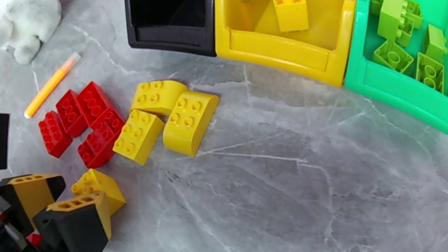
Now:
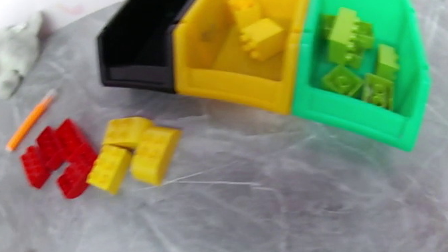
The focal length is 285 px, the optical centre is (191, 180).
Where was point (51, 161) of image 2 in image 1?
[72, 127]
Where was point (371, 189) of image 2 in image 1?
[420, 176]
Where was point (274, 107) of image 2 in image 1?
[325, 78]
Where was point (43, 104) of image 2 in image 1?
[65, 68]
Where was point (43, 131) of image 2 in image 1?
[64, 95]
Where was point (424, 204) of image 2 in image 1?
out of view
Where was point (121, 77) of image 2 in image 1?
[151, 38]
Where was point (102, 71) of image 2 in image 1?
[130, 32]
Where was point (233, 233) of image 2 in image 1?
[276, 214]
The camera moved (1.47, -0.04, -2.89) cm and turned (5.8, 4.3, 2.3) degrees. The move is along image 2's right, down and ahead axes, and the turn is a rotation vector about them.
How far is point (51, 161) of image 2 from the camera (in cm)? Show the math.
Same point in image 1: (72, 127)
Lens distortion: too large to triangulate
Estimated depth ≈ 33.3 cm
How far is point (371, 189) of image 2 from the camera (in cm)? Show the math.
Same point in image 1: (420, 176)
Lens distortion: too large to triangulate
Estimated depth ≈ 21.3 cm
